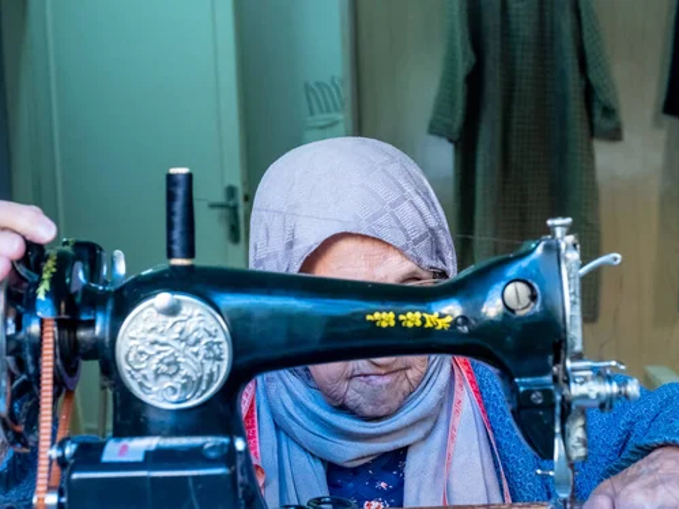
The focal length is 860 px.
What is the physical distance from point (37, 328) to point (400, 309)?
33cm

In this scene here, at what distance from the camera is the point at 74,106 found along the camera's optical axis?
306 centimetres

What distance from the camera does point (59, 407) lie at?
0.81m

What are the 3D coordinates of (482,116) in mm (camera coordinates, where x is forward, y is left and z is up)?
(2434, -406, 393)

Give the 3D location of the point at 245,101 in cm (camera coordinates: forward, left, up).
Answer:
(315, 35, 56)

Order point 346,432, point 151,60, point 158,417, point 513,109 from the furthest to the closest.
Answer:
1. point 151,60
2. point 513,109
3. point 346,432
4. point 158,417

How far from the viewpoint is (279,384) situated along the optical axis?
3.73 ft

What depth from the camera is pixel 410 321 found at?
0.81 m

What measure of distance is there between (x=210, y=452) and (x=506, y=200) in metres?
1.82

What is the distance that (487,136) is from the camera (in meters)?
2.41

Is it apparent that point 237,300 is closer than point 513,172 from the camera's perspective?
Yes

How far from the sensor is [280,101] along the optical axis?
3155 mm

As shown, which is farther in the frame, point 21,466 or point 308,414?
point 308,414

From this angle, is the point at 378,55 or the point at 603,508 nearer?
the point at 603,508

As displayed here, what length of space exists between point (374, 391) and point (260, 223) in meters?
0.26

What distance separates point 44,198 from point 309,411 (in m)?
2.38

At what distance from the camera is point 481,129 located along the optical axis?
2.43 m

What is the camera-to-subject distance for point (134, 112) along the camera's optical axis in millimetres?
2919

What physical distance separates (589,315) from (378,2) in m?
1.15

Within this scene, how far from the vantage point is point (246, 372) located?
79cm

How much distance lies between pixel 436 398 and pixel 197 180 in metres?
2.04

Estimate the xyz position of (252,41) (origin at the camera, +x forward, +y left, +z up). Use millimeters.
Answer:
(3160, 321, 785)

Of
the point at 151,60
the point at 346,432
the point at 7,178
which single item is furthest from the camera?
the point at 7,178
